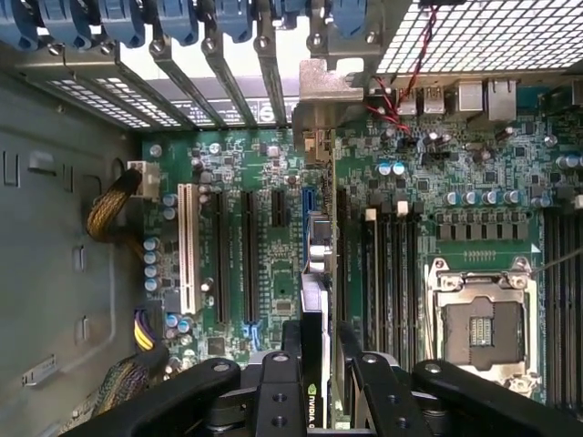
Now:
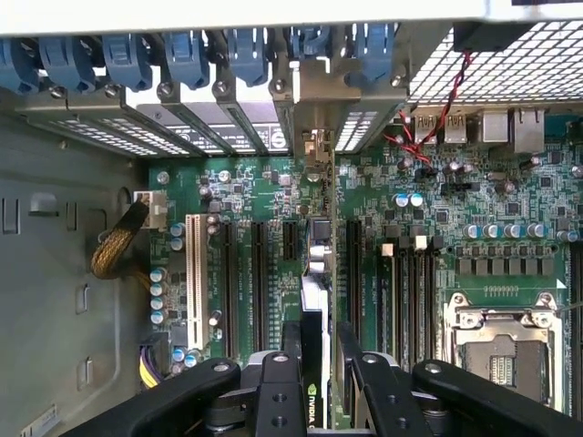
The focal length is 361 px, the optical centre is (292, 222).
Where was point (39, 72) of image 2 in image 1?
[38, 30]
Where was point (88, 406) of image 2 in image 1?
[85, 362]
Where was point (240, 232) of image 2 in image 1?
[230, 202]
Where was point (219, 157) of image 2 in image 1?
[210, 130]
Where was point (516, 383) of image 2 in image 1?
[495, 343]
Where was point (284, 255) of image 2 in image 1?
[273, 222]
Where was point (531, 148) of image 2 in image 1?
[504, 116]
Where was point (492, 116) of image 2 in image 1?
[467, 86]
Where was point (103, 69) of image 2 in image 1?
[98, 27]
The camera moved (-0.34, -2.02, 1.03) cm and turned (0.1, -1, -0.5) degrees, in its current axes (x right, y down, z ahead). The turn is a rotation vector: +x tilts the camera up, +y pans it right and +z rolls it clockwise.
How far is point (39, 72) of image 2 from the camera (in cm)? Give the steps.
In image 1: (38, 30)
Lens distortion: small
With the camera's turn undone = (38, 30) rotated by (-0.1, 1, 0.5) degrees = (49, 31)
Parallax in y = 31 - 72 = -41 px
Pixels from centre = 31 - 222 = -191 px
Depth = (focal length * move down - pixels from centre * move ahead) / parallax = (361 * (-2.02) - (-191) * 1.03) / (-41) = (-729.22 - (-196.73)) / (-41) = -532.49 / (-41) = 13.0 cm
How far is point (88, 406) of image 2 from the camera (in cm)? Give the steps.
In image 1: (85, 362)
Lens distortion: small
With the camera's turn undone = (85, 362) rotated by (-0.1, 1, 0.5) degrees = (92, 360)
Parallax in y = 360 - 406 = -46 px
Pixels from centre = 360 - 222 = 138 px
Depth = (focal length * move down - pixels from centre * move ahead) / parallax = (361 * (-2.02) - 138 * 1.03) / (-46) = (-729.22 - 142.14) / (-46) = -871.36 / (-46) = 18.9 cm
